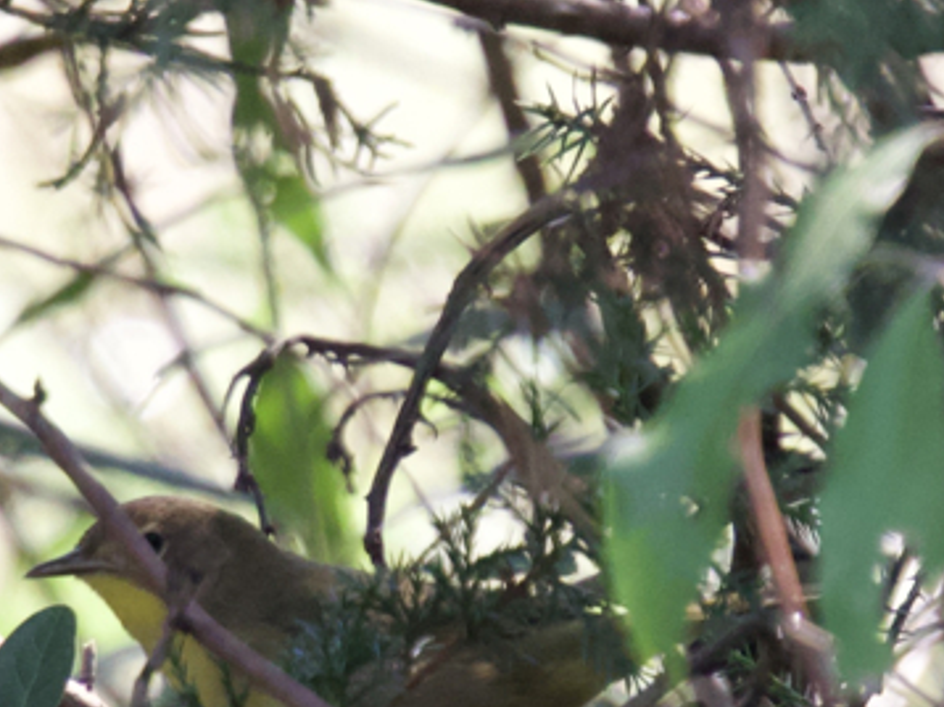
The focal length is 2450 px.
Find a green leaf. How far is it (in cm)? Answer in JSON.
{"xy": [721, 391], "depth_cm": 32.4}
